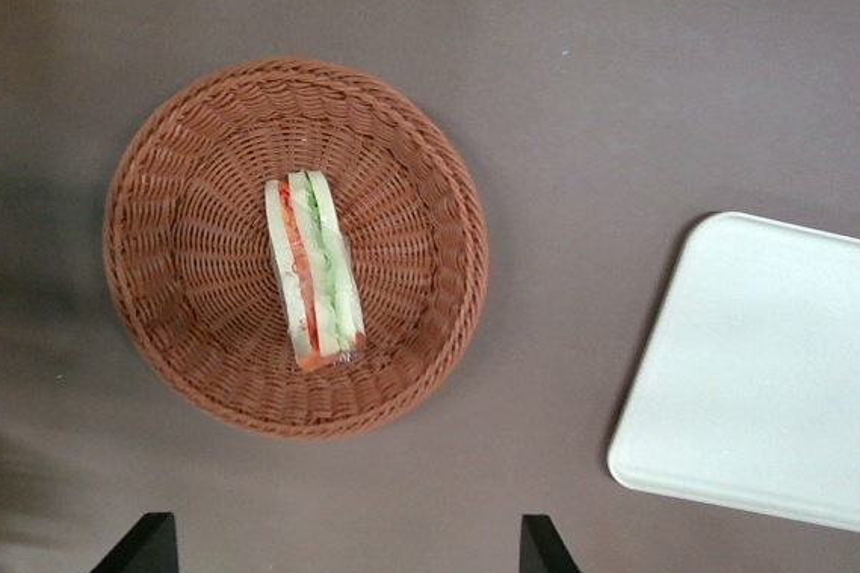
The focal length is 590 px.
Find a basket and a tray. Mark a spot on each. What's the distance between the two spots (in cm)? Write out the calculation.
Basket: pixel (423, 221), depth ~ 47.5 cm
Tray: pixel (771, 374), depth ~ 52.4 cm
Difference across the image ~ 34.0 cm
Depth difference = 52.4 - 47.5 = 4.9 cm
Total distance = sqrt(difference across the image**2 + depth difference**2) = sqrt(34.0**2 + 4.9**2) = 34.4 cm
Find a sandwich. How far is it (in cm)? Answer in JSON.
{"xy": [313, 289], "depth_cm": 40.7}
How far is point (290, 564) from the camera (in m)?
0.60
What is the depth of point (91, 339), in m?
0.53
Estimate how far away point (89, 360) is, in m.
0.53
